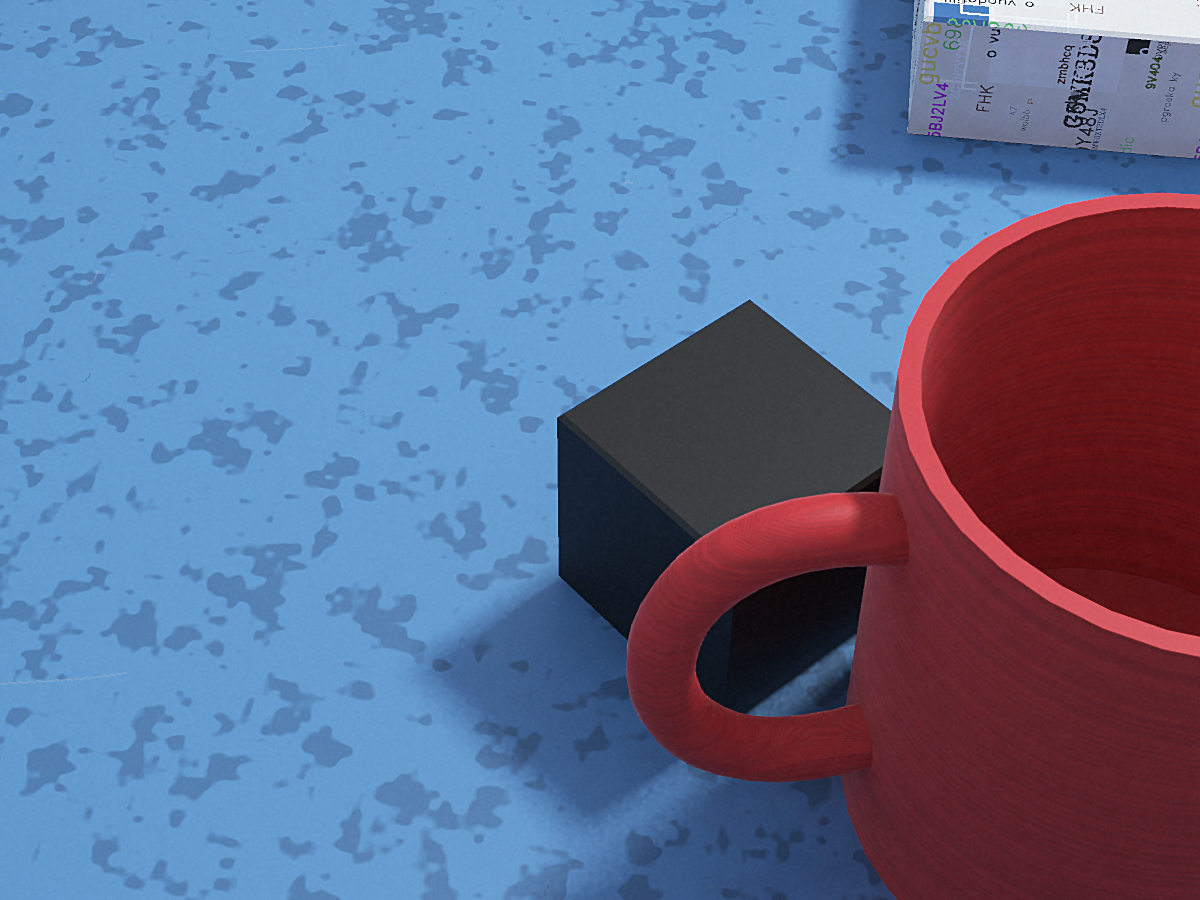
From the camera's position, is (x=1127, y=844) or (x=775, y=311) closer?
(x=1127, y=844)

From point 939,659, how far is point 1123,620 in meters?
0.034

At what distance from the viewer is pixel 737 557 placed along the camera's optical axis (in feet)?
0.954

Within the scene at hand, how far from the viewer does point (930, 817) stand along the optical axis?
1.043 ft

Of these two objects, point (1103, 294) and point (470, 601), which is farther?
point (470, 601)

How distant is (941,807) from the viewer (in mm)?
314

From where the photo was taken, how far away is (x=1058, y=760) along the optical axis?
0.944ft

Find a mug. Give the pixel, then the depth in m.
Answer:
(961, 636), 0.288 m

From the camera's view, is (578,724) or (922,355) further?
(578,724)

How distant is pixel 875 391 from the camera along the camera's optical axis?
411 millimetres

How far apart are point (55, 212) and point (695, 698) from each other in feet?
0.645

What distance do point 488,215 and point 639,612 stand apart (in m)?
0.159

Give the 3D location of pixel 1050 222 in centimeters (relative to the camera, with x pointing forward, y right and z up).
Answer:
(31.4, 6.4, 3.2)

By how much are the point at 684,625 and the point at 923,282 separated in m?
0.154

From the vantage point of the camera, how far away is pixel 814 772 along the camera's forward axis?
0.330 meters

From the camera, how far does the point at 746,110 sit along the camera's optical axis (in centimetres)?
46.6

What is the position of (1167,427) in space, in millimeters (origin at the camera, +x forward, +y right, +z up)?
(350, 90, 4)

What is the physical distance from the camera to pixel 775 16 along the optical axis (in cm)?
48.7
